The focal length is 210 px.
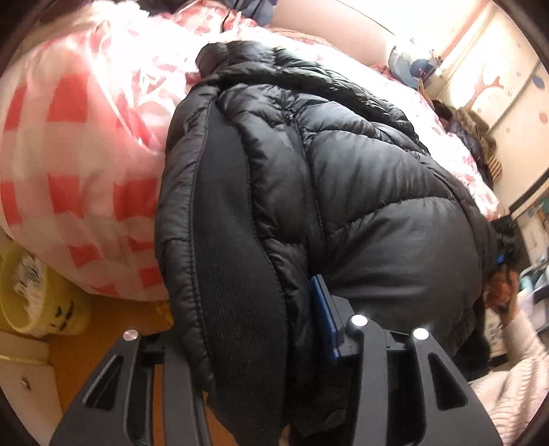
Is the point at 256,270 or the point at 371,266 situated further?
the point at 371,266

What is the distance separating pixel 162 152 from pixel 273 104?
112mm

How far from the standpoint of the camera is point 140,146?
151 millimetres

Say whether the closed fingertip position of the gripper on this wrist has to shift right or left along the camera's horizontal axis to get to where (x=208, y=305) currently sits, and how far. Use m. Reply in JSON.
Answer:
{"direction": "left", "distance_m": 0.022}

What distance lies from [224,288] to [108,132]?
162 millimetres

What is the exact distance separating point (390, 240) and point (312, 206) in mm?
53

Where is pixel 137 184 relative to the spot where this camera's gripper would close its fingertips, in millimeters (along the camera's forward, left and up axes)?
(28, 124, 74)

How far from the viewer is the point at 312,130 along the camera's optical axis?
0.480 ft

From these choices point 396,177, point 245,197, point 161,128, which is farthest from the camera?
point 161,128

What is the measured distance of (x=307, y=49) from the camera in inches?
28.31

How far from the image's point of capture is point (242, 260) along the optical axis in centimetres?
8.1

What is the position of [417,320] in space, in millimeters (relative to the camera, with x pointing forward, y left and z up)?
(90, -80, -52)

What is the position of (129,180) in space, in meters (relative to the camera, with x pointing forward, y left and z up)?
(0.151, 0.128, 0.042)

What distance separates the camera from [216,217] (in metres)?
0.085

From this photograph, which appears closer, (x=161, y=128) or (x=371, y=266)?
(x=371, y=266)

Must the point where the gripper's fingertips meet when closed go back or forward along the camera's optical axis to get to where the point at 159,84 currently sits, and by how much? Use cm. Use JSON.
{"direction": "forward", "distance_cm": 5.3}

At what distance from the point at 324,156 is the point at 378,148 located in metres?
0.047

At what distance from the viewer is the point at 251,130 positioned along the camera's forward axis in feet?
0.379

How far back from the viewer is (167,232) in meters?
0.075

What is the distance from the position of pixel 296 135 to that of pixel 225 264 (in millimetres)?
111

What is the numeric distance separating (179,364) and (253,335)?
0.029 m

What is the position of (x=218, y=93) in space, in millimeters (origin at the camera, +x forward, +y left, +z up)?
(146, 47, 113)

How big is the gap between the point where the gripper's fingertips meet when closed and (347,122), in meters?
0.135

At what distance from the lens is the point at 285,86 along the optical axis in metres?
0.171

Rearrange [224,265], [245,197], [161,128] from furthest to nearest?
[161,128], [245,197], [224,265]

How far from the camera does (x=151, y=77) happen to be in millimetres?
171

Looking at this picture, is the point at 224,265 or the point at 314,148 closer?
the point at 224,265
